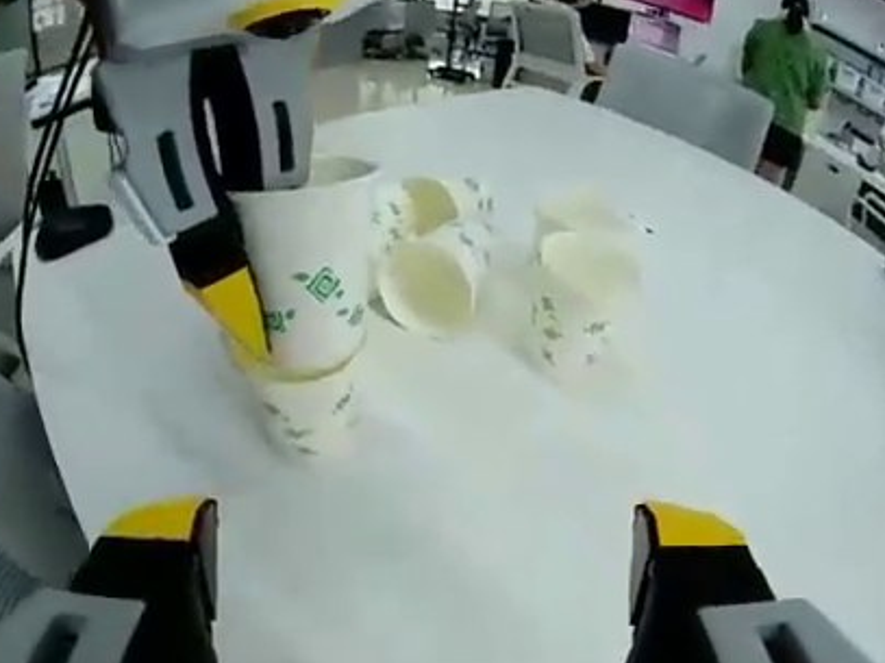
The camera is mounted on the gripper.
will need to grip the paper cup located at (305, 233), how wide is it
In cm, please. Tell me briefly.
The width across the paper cup located at (305, 233) works out to 4.6 cm.
